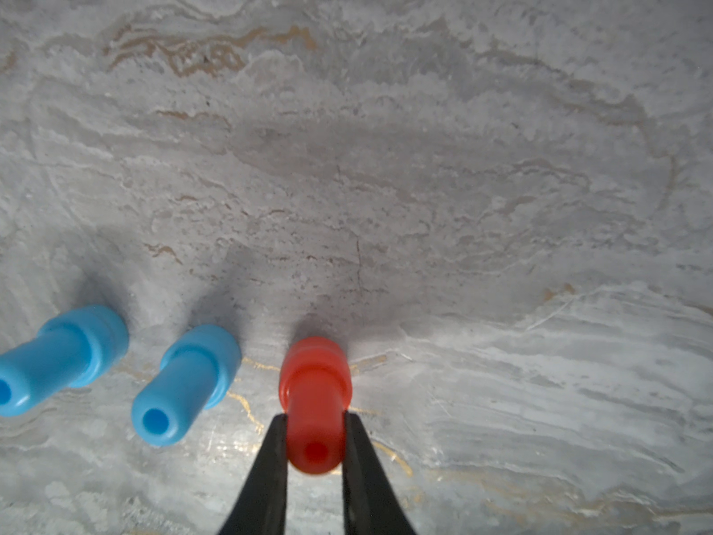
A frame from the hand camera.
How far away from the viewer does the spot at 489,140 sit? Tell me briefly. 4.4 inches.
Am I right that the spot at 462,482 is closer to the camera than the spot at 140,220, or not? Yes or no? no
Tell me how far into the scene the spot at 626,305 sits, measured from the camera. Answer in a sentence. It's roughly 5.0 inches from the lens.
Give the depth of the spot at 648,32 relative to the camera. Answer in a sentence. The depth is 4.4 inches.
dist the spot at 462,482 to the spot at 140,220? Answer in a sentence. My estimate is 6.5 inches.
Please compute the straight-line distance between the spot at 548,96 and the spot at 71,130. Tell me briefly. approx 6.8 inches
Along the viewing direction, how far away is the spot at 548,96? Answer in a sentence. I'd say 4.4 inches.
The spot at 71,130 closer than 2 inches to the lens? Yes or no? no
